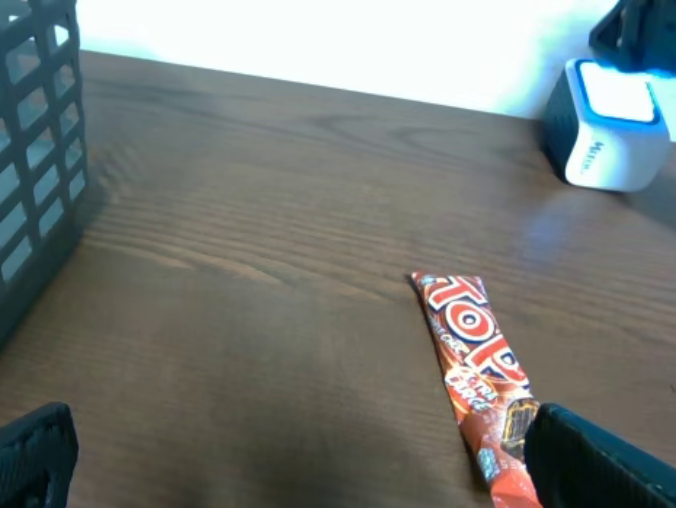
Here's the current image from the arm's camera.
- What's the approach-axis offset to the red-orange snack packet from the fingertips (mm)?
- 116 millimeters
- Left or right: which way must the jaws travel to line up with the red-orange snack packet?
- right
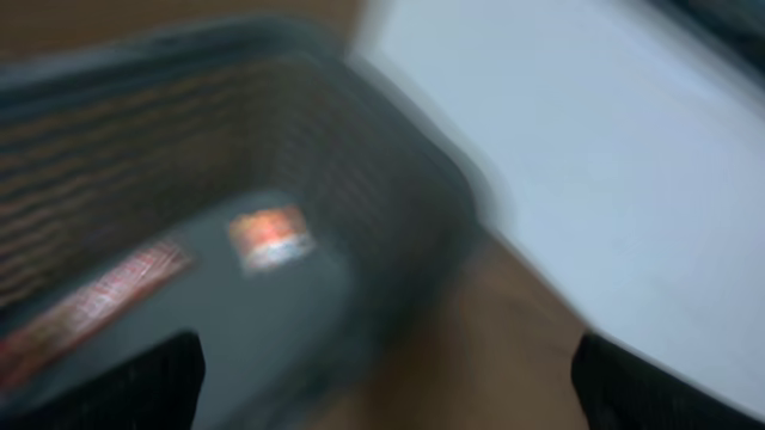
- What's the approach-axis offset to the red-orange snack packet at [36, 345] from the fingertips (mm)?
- 206 millimeters
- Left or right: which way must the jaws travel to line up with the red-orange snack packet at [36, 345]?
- left
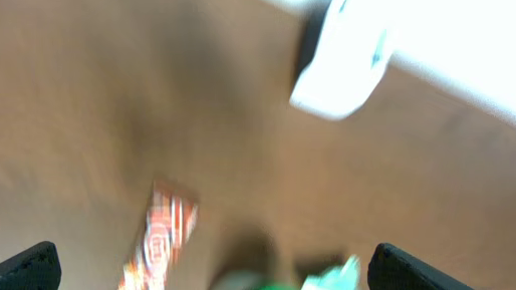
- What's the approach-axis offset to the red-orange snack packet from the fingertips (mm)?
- 206 millimeters
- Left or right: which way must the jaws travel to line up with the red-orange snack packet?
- left
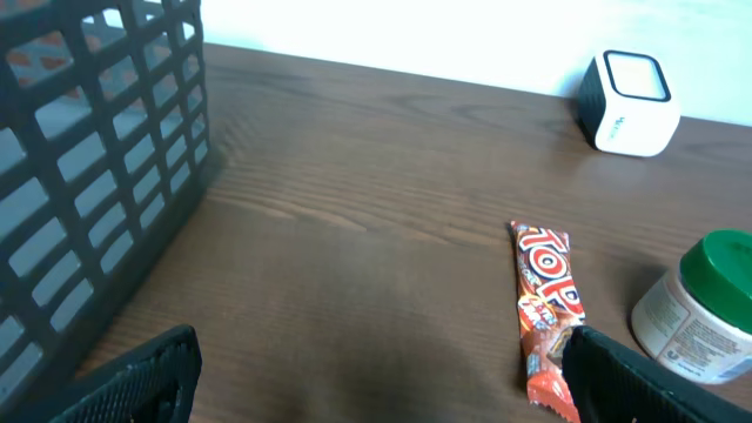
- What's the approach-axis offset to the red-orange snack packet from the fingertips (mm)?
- 143 millimeters
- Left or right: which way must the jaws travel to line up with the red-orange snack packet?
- right
